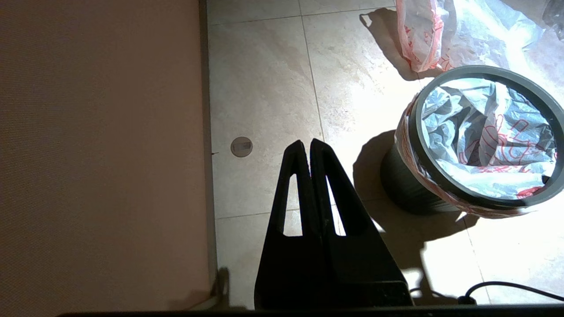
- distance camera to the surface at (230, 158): 31 in
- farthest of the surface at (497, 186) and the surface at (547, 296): the surface at (547, 296)
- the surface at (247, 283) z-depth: 27 in
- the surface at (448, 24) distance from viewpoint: 26 in
